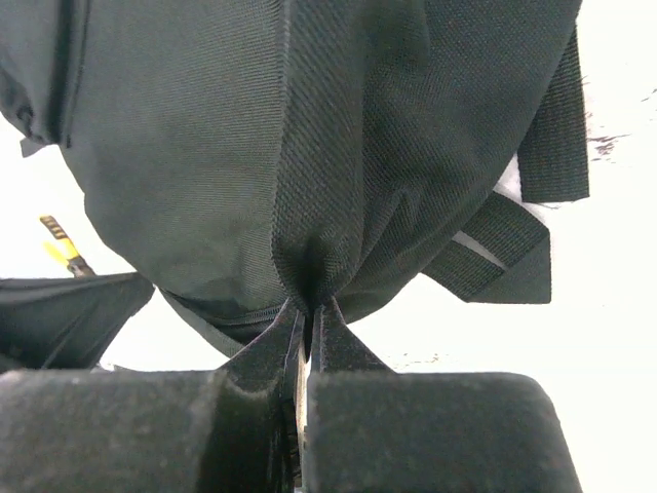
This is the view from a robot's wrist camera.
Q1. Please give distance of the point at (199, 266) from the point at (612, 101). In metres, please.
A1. I get 0.202 metres.

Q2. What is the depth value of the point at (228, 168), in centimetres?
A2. It's about 18.6 centimetres away.

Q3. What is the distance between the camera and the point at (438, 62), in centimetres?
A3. The depth is 13.3 centimetres.

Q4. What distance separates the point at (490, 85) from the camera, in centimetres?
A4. 13.7 centimetres.

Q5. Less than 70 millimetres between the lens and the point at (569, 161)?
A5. No.

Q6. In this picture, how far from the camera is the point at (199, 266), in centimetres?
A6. The depth is 22.2 centimetres.

